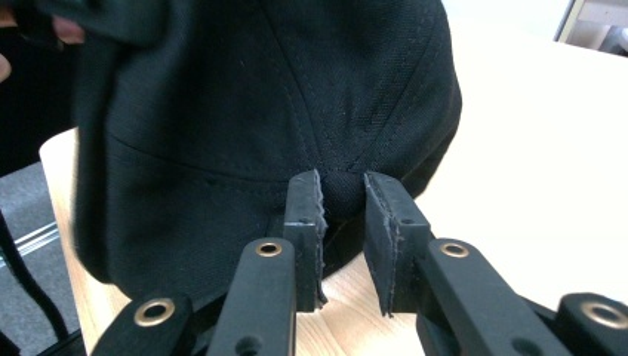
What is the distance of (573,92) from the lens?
13.41 inches

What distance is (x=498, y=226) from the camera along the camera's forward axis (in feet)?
0.76

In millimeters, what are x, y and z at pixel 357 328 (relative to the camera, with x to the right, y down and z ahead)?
(26, 89, 189)

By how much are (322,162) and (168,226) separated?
0.209ft

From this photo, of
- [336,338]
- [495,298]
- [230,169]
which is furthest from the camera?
[336,338]

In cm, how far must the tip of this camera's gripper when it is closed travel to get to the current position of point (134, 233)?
7.7

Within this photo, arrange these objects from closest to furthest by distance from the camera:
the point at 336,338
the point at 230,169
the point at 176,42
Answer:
the point at 176,42 < the point at 230,169 < the point at 336,338

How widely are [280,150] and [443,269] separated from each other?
66mm

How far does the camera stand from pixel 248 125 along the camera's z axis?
111mm

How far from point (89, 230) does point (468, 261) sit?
132mm

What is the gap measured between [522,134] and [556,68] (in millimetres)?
151

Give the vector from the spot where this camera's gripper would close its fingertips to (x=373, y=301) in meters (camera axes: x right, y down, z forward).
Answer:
(0.029, 0.071, 0.087)

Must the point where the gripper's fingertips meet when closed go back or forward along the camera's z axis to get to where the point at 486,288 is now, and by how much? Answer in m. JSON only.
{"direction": "back", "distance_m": 0.056}

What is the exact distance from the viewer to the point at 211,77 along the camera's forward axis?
0.328 ft

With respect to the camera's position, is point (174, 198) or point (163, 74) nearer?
point (163, 74)

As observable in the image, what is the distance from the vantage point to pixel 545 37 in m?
1.15

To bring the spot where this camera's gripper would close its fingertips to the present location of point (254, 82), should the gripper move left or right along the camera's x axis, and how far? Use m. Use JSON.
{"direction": "left", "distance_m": 0.028}

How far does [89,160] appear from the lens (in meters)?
0.11

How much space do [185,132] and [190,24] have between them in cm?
3.4

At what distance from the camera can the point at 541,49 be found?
41.8cm

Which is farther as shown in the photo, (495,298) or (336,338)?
(336,338)

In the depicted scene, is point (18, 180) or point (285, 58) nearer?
point (285, 58)

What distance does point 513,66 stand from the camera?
39.3 centimetres

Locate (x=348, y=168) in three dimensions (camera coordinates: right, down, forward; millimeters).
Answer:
(11, -3, 104)

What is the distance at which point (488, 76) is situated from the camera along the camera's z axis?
0.38 m

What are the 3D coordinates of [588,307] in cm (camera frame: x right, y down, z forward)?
(4.5, 2.1, 5.3)

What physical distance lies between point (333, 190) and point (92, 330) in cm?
20.2
